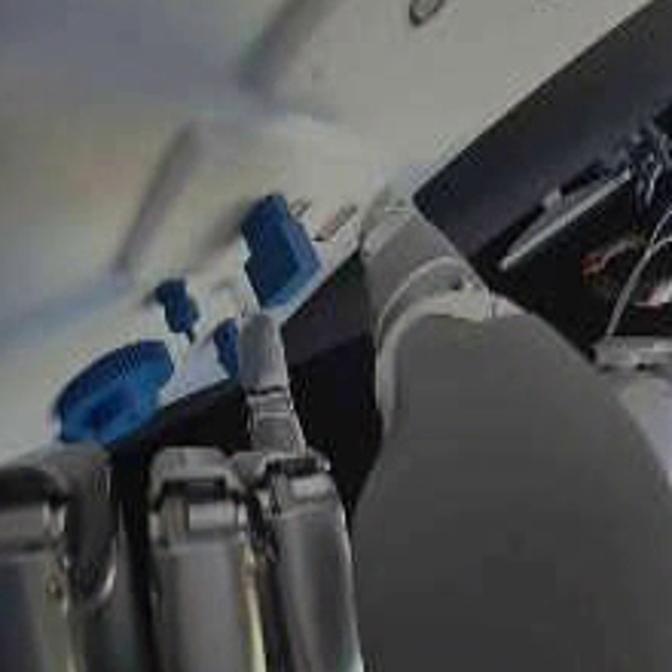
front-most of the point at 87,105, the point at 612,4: the point at 87,105
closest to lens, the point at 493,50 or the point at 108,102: the point at 108,102
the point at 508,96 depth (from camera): 7 in
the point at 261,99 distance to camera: 4 in
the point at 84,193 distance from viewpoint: 4 in
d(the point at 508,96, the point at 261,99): 5 in
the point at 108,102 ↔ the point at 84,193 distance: 1 in
